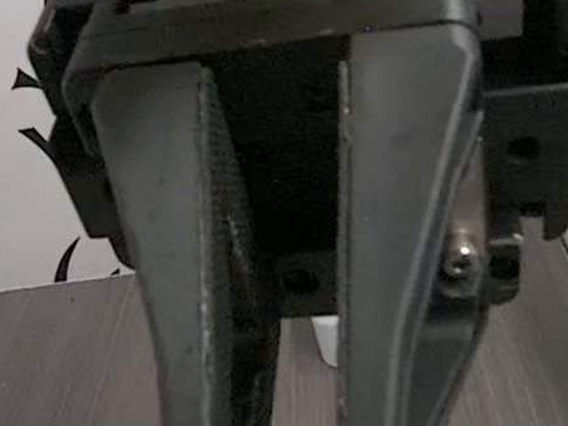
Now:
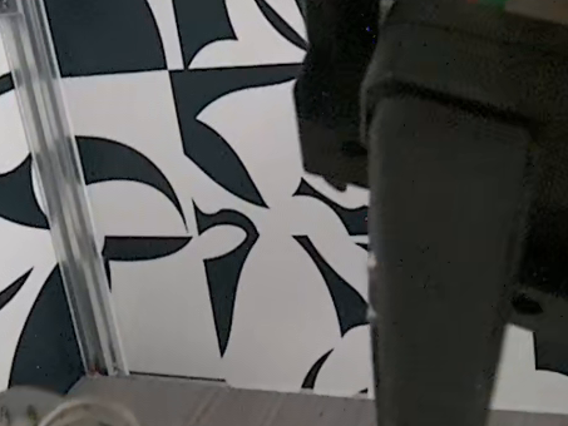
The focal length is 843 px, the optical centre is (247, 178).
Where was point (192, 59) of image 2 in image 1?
out of view
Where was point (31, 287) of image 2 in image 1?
out of view
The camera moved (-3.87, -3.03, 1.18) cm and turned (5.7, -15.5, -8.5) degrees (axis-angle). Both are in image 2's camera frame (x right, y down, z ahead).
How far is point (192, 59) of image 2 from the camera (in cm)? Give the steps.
In image 1: out of view, so can't triangulate
Depth by eye ~ 81.6 cm
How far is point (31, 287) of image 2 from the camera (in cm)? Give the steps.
In image 1: out of view, so can't triangulate
Depth by eye ~ 88.5 cm
